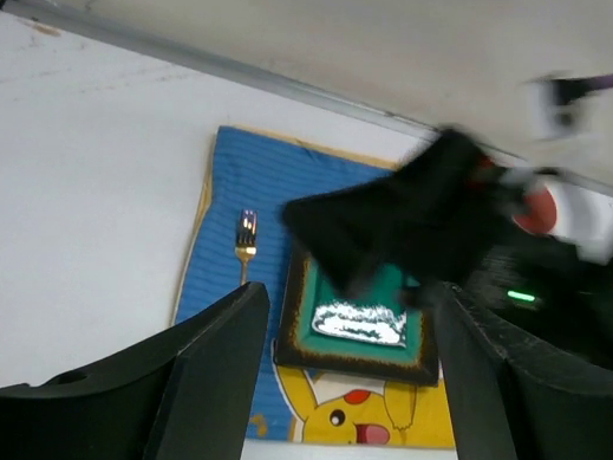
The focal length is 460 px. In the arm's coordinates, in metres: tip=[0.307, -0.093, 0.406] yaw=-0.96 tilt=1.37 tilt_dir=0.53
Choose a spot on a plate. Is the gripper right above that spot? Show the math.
Plate: at (357, 325)
Where the gripper would land: (220, 415)
Offset right in the image ≈ 0.148 m
Offset up in the image ≈ 0.109 m
Image right, in the arm's axes = (cos(yaw), sin(yaw)) = (cos(-0.96), sin(-0.96)) = (0.574, -0.819)
Image up, in the arm's axes = (-sin(yaw), cos(yaw)) = (0.819, 0.574)
Move = offset right × image right + offset up × image up = 0.148 × (0.574, -0.819) + 0.109 × (0.819, 0.574) = (0.174, -0.059) m
Target = tip + move = (0.307, -0.093) + (0.174, -0.059) = (0.481, -0.152) m
Distance to move = √(0.174² + (-0.059)²) = 0.184 m
Lined up (within 0.02 m)? 0.184 ≥ 0.02, so no
